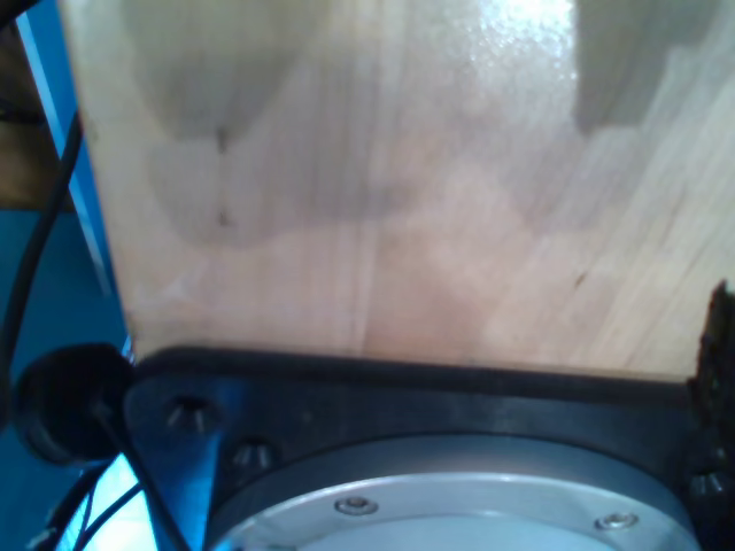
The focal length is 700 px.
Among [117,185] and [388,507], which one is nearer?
[117,185]

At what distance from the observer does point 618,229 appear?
106 millimetres

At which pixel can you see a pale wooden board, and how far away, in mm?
(379,183), 100 mm

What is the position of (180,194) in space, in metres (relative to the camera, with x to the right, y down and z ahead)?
(-0.027, -0.012, 0.102)

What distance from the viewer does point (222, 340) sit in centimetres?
12.4

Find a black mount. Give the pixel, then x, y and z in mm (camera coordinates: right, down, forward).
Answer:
(402, 396), at (7, 21, 127)

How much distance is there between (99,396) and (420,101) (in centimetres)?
8.5

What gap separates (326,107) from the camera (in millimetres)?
92

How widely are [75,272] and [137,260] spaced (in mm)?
1020

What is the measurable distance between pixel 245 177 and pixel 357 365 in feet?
0.144

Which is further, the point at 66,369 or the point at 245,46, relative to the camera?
the point at 66,369

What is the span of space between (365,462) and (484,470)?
22 mm

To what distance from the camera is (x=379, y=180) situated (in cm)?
10.0

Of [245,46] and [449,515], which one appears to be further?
[449,515]

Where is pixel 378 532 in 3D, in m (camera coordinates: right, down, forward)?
(0.003, 0.050, 0.139)

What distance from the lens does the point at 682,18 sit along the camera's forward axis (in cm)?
8.4

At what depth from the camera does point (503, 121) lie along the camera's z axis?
93mm

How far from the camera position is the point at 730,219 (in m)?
0.104

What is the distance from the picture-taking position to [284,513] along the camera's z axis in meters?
0.141
